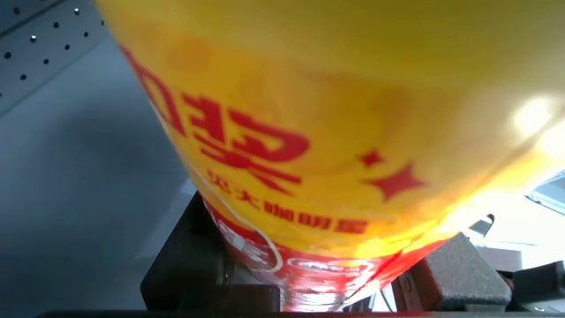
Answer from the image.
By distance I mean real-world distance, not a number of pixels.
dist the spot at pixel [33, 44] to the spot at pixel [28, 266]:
7.0 inches
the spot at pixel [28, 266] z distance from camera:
7.7 inches
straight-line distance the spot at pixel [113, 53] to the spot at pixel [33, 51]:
2.6 inches
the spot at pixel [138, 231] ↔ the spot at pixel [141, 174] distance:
2.0 inches
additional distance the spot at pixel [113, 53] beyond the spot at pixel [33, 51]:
2.0 inches
